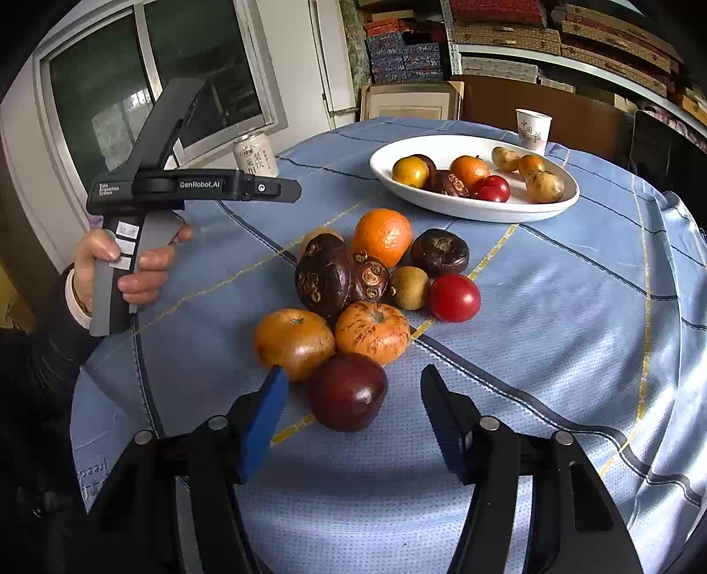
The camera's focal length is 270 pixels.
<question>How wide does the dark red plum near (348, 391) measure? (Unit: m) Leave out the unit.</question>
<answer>0.035</answer>
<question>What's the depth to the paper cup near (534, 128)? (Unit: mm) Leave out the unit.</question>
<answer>336</answer>
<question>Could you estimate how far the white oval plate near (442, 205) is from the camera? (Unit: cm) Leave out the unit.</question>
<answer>21.8</answer>
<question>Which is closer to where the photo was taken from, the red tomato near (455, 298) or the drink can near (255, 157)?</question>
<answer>red tomato</answer>
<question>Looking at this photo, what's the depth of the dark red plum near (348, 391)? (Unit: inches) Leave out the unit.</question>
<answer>4.5</answer>
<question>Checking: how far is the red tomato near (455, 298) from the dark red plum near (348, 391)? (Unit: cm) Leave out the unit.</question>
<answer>8.4</answer>
